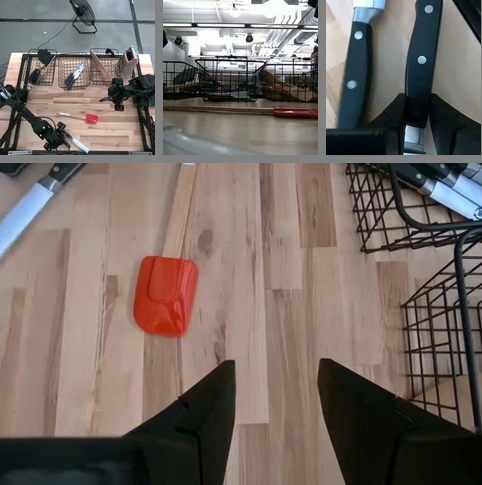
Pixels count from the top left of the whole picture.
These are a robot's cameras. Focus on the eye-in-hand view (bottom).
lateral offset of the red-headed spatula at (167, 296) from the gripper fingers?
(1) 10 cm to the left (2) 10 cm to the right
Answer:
(1)
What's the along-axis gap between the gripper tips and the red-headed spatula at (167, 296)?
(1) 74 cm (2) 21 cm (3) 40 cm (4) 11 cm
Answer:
(2)
